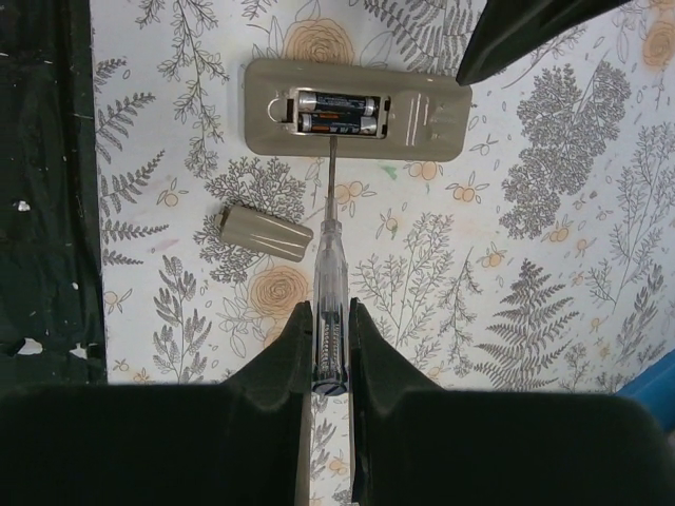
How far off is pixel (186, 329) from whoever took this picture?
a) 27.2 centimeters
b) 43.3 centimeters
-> a
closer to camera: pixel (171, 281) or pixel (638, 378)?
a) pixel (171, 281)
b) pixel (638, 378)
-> a
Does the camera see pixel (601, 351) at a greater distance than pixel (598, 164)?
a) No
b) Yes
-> b
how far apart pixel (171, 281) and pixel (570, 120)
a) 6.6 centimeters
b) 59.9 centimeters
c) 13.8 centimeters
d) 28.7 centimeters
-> d
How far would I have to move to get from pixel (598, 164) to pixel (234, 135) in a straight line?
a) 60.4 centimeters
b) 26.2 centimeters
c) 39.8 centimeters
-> b
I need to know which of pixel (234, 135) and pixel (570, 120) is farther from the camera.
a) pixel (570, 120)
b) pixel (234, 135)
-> a
